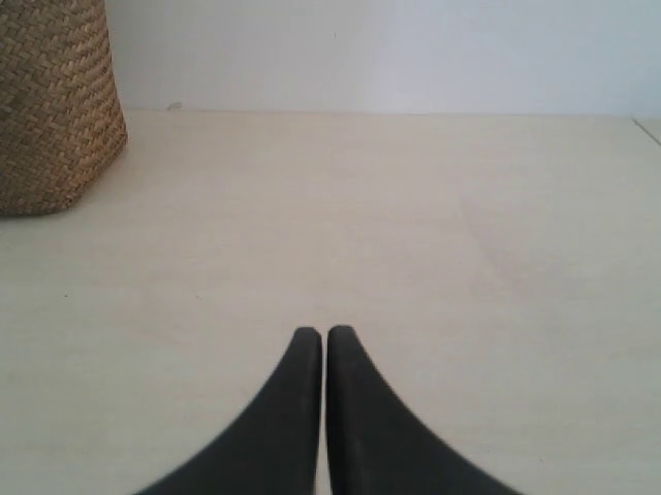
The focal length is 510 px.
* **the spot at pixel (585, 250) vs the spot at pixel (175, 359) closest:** the spot at pixel (175, 359)
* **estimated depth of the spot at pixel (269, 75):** 67.3 cm
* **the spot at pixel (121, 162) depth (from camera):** 56.9 cm
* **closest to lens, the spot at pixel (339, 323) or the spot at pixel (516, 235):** the spot at pixel (339, 323)
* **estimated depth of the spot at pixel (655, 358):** 35.1 cm
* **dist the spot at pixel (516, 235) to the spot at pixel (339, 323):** 20.0 cm
